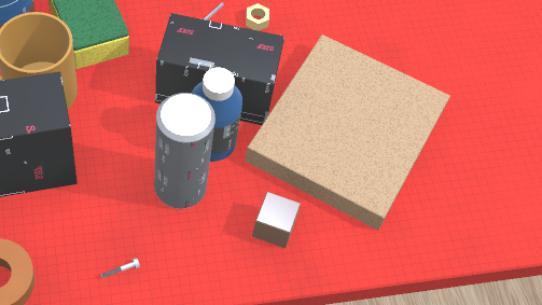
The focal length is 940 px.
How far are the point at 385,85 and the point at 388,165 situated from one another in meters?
0.099

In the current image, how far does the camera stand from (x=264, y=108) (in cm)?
97.5

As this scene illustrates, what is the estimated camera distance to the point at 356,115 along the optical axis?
38.95 inches

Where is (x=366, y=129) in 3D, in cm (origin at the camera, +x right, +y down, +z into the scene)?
(9.8, -2.3, 98.2)

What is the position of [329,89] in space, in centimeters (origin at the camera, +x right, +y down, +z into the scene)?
(6.1, -6.6, 100.3)

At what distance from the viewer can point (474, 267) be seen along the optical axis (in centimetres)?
94.6

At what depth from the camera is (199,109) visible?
0.843m

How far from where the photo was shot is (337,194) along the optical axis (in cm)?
93.9

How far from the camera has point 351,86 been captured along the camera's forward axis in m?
1.008

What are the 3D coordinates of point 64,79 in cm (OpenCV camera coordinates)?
(-20.8, -7.4, 93.7)

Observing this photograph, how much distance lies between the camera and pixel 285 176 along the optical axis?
0.961 meters

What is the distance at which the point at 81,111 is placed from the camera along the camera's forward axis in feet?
3.232

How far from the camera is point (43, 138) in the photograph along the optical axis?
852 millimetres
